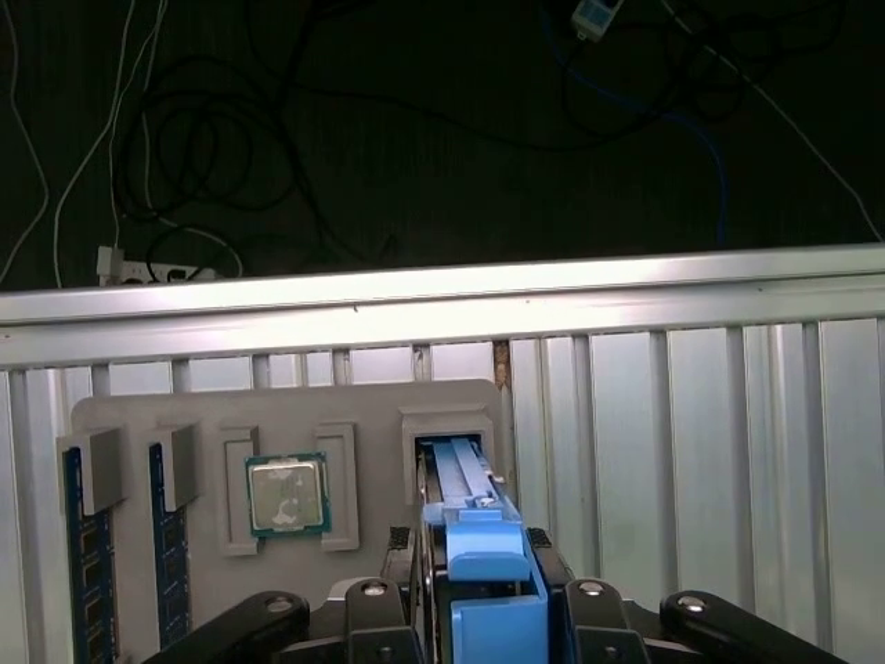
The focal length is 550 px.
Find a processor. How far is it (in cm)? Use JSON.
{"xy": [288, 493], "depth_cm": 25.0}
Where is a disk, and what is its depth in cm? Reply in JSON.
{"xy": [484, 547], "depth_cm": 11.7}
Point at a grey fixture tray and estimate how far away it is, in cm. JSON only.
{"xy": [195, 417], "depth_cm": 26.0}
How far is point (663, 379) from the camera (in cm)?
27.7
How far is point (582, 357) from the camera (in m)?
0.28
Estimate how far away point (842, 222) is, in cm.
113.0
